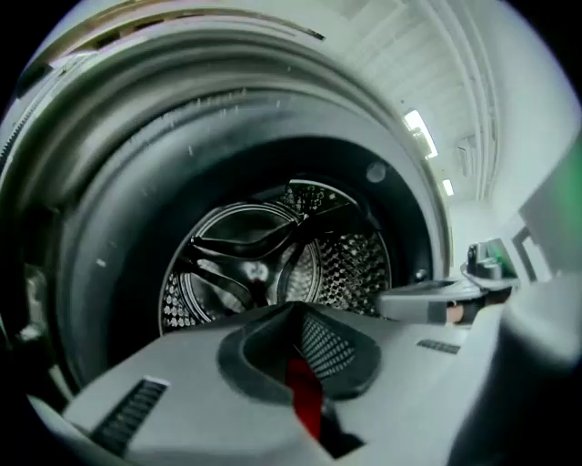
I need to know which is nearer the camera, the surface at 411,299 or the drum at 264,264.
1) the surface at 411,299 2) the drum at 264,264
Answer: 1
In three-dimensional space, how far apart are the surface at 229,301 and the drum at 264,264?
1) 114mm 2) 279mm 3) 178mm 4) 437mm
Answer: 3
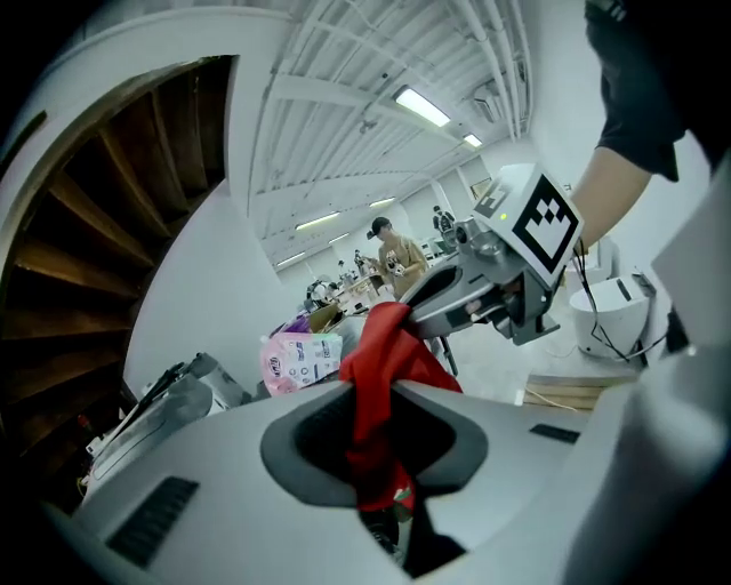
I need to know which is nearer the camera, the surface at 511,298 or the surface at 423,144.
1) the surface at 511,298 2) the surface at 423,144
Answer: 1
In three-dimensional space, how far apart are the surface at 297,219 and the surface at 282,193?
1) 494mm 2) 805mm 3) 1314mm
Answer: 3
